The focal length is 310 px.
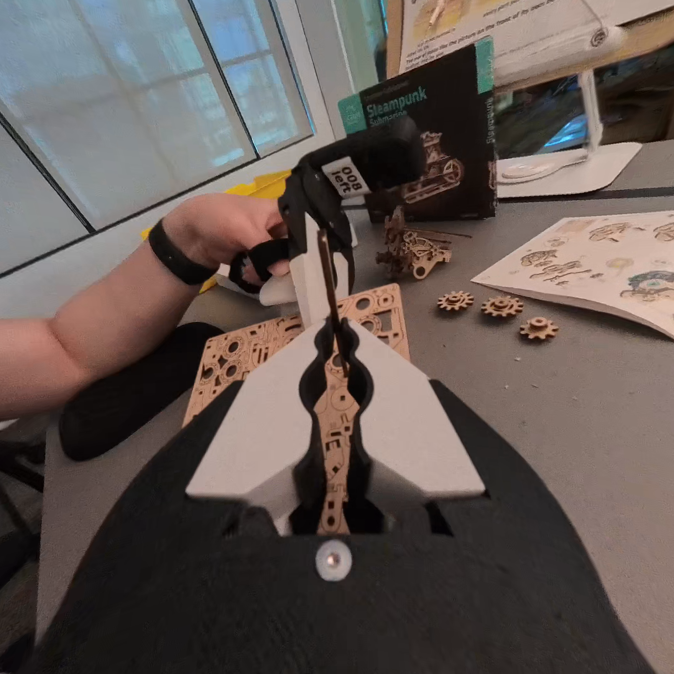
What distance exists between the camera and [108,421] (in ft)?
0.94

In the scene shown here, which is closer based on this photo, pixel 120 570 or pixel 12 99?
pixel 120 570

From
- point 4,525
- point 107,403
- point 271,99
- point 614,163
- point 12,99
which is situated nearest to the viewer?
point 107,403

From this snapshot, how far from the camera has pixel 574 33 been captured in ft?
0.97

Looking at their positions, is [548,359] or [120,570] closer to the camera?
[120,570]

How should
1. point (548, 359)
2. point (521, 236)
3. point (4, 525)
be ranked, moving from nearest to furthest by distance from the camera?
point (548, 359), point (521, 236), point (4, 525)

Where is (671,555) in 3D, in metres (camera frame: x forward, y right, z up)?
(0.115, 0.128, -0.084)

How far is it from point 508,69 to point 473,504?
1.459 feet

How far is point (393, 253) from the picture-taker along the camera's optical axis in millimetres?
328

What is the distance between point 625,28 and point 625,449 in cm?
36.4

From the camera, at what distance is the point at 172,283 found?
0.31 m

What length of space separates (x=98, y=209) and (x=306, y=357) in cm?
299.8

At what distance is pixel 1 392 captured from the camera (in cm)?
29.5

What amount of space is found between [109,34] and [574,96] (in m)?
4.32

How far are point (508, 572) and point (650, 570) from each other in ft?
0.41

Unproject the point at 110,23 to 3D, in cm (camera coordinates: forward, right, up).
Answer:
(216.7, -153.7, 211.8)

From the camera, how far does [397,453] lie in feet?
0.23

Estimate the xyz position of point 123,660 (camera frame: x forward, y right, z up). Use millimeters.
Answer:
(39, -28, -42)

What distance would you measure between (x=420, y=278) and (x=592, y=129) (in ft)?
1.01

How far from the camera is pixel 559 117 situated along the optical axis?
3.17 meters

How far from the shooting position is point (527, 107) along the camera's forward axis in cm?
409.6

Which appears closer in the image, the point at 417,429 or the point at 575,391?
the point at 417,429

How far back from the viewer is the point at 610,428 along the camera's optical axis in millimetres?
157
